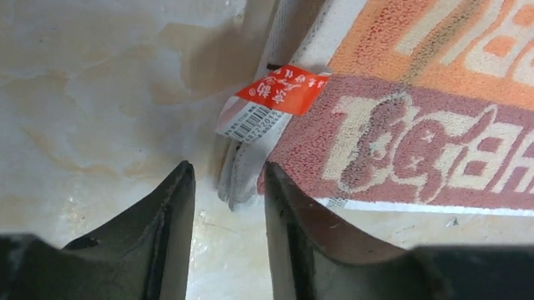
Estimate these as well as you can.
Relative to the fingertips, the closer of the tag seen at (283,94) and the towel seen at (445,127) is the tag.
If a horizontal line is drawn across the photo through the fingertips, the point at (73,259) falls below it.
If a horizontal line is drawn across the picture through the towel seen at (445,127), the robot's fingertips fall below it.
